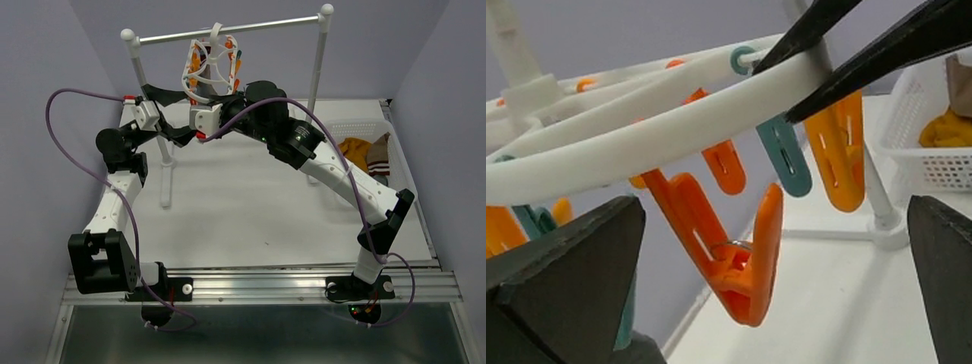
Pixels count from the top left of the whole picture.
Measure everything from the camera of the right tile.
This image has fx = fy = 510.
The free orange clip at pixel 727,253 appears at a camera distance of 149mm.
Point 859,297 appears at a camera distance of 612mm.
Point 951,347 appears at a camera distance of 103mm.
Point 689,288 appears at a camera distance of 745mm.
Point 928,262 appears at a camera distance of 119mm.
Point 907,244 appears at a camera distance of 639mm.
